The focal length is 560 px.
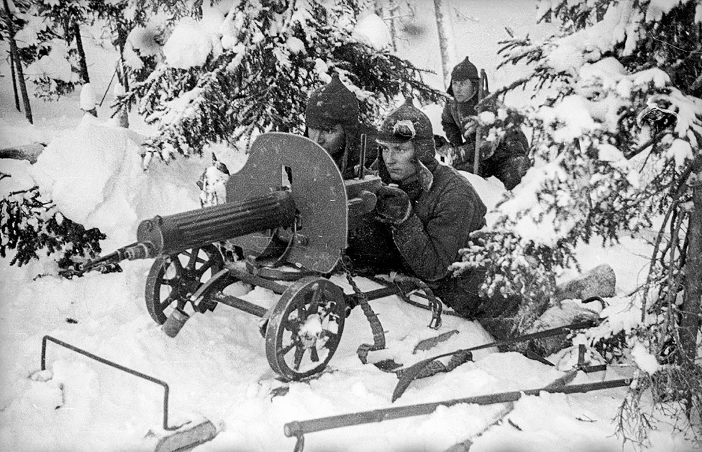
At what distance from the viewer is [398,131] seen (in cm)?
417

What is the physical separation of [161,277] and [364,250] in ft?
5.41

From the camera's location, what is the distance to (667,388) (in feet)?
8.33

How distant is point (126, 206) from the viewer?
4820 mm

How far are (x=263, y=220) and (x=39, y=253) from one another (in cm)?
209

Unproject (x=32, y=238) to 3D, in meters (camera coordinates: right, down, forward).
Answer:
(-2.46, 0.10, 4.32)

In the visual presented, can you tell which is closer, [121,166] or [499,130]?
[499,130]

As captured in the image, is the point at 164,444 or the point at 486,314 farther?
the point at 486,314

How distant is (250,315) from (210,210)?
129 cm

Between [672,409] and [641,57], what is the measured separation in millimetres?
1726

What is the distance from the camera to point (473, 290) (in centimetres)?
447

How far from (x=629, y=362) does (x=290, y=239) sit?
7.16 feet

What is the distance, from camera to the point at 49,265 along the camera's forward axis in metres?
4.36

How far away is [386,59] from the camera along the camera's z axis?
6.25m

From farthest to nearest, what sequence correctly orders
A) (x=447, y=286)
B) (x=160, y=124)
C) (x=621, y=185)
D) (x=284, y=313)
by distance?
(x=160, y=124) > (x=447, y=286) > (x=284, y=313) > (x=621, y=185)

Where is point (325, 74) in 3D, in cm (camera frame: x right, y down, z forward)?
(-26, -157, 579)

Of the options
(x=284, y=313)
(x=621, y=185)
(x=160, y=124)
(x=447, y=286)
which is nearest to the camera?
(x=621, y=185)

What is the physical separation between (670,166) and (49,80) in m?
6.47

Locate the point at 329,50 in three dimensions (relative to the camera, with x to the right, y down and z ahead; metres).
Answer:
(-0.23, -1.89, 6.02)

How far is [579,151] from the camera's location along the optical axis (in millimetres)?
2559

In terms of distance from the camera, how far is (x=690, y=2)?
7.86 ft

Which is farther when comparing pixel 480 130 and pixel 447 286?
pixel 447 286

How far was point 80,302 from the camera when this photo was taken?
13.0ft
